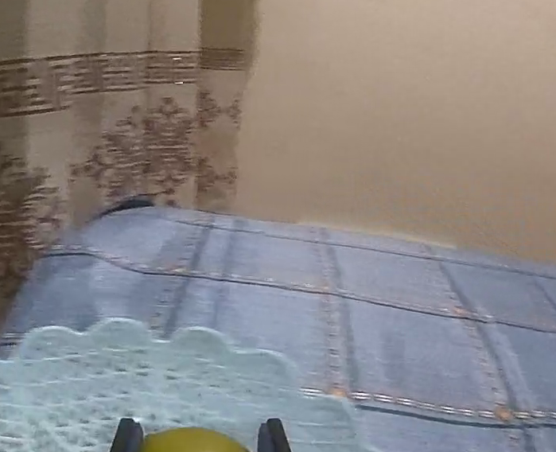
The spot at (x=285, y=160) appears at a camera distance of 1.179 meters.
The z-distance from the camera to the spot at (x=111, y=210) is 0.539 meters.
The camera's distance to the spot at (x=179, y=260) comes out to 0.426 meters.
Relative to the camera, the spot at (x=457, y=299) sits at a depth of 0.445 meters.
The spot at (x=469, y=170) is at a depth of 1.153 meters.
The 3D distance between the spot at (x=285, y=160) and the spot at (x=372, y=165) comes to 0.209 meters.
The spot at (x=372, y=165) is farther from the camera than the spot at (x=528, y=265) by 0.604 meters.
